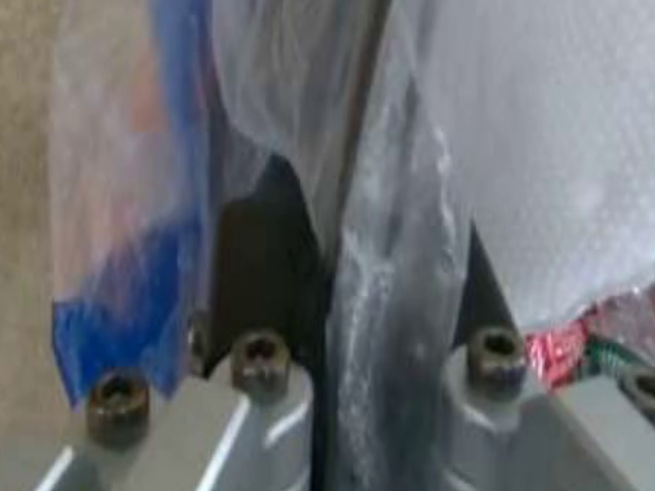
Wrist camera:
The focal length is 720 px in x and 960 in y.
1. what is distance of the spot at (10,150) to the camera
Use a full sentence.
The distance from the camera to the spot at (10,150) comes out to 46.0 cm.
2. Estimate depth: the spot at (18,331). Use a full sentence.
In this image, the depth of the spot at (18,331) is roughly 45.7 cm.
3. how far apart the spot at (18,331) and the spot at (47,405)
Use a full sentence.
The spot at (18,331) and the spot at (47,405) sit about 4.1 cm from each other.
4. If I'm looking through this camera, how far away is the spot at (47,405)? Use a full sentence.
The distance between the lens and the spot at (47,405) is 46.2 cm.
5. Could you tell me how far apart the spot at (10,150) and the spot at (6,406) really are? Use a full sentence.
The straight-line distance between the spot at (10,150) and the spot at (6,406) is 12.6 cm.
